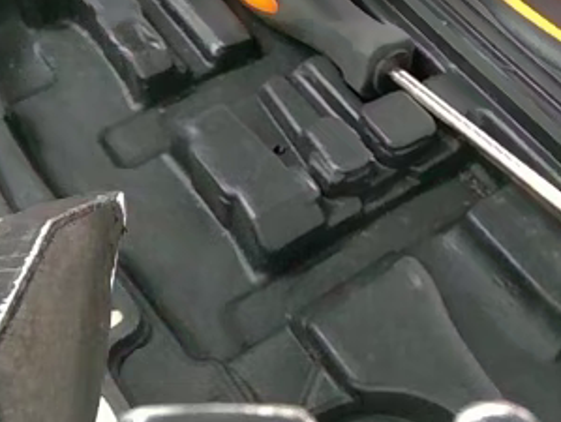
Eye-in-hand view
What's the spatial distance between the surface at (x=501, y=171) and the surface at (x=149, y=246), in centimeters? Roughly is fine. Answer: ~11 cm
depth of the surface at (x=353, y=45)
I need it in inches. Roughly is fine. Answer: The surface at (x=353, y=45) sits about 9 in away.
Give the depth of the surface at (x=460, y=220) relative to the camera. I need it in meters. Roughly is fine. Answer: Looks like 0.22 m.
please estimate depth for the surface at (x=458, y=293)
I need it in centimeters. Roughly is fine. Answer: I'd say 21 cm.
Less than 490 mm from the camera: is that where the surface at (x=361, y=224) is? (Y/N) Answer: Y
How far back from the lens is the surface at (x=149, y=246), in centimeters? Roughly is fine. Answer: Maybe 21 cm.
